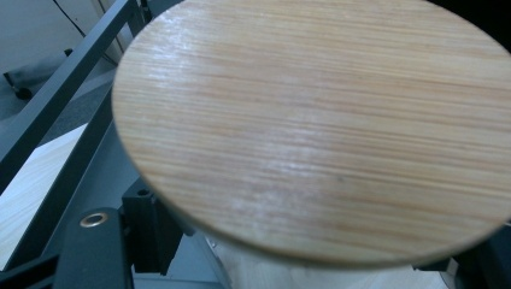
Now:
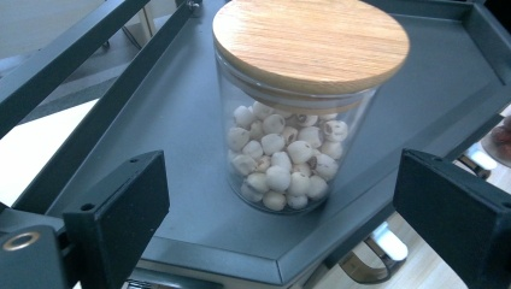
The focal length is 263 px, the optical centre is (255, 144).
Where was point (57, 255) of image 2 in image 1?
on the gripper
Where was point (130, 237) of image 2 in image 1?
on the gripper
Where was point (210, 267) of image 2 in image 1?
out of view
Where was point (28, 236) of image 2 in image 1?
on the gripper
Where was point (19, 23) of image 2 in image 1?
out of view
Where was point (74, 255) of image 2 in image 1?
on the gripper
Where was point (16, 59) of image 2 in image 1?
out of view
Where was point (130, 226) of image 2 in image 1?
on the gripper
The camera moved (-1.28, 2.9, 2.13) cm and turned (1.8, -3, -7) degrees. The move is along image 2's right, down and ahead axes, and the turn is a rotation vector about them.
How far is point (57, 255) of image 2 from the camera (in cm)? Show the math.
Same point in image 1: it moves with the camera, so can't triangulate
Estimated depth: about 5.1 cm
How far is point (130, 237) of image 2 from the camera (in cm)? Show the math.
Same point in image 1: it moves with the camera, so can't triangulate
Estimated depth: about 7.0 cm
